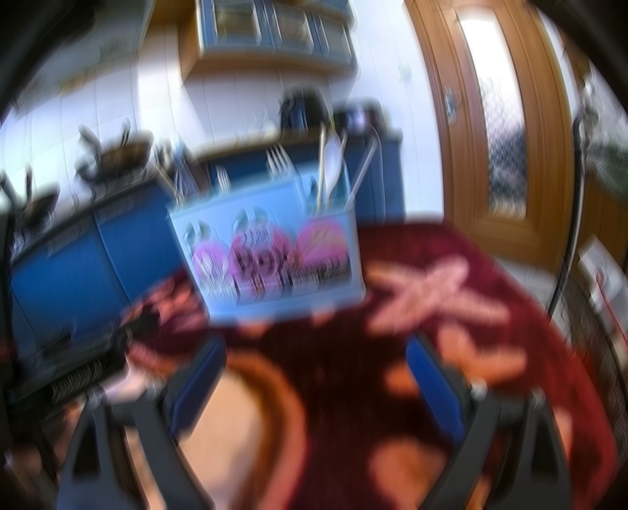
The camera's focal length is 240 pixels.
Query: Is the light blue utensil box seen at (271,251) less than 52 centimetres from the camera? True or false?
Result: true
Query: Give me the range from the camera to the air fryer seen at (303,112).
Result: 101.6 centimetres, roughly.
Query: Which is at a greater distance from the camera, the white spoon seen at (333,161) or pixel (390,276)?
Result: Probably pixel (390,276).
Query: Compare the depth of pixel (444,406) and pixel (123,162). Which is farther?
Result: That would be pixel (123,162).
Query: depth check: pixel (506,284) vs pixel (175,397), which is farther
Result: Pixel (506,284).
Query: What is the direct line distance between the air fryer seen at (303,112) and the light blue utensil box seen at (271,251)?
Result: Just about 111.4 centimetres.
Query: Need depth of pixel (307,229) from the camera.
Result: 21.9 centimetres or so.
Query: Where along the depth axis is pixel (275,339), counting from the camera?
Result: It's roughly 21.1 centimetres from the lens.
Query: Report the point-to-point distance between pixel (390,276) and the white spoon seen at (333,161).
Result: About 15.0 centimetres, straight-line.
